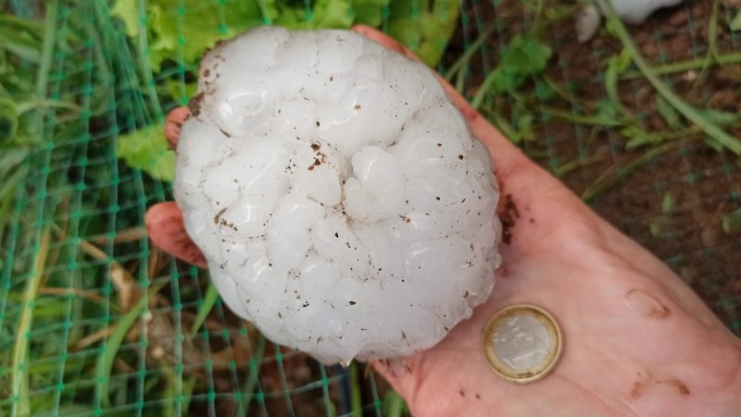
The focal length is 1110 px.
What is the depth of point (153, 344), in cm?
38.7
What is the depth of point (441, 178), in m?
0.30
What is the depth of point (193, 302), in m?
0.39
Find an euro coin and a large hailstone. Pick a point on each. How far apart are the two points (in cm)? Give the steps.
Euro coin: pixel (522, 343), depth ≈ 32.5 cm
Large hailstone: pixel (335, 195), depth ≈ 29.6 cm
Difference across the image ≈ 6.9 cm
Depth difference = 32.5 - 29.6 = 2.9 cm
Straight-line distance = √(difference across the image² + depth difference²) = √(6.9² + 2.9²) = 7.5 cm
